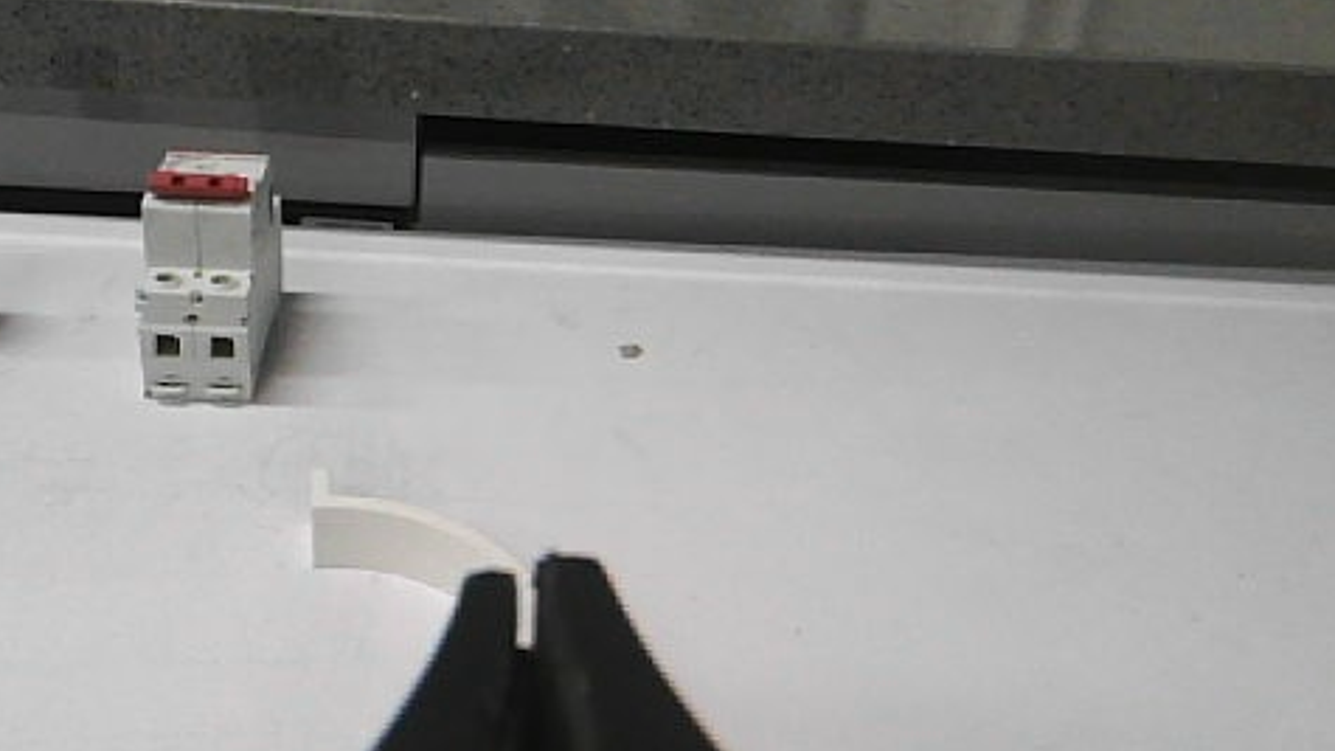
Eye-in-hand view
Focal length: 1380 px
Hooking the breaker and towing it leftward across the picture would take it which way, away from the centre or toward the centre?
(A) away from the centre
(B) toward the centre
(A) away from the centre
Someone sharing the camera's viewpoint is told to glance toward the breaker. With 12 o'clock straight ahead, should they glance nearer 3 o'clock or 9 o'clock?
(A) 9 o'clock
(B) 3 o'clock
(A) 9 o'clock
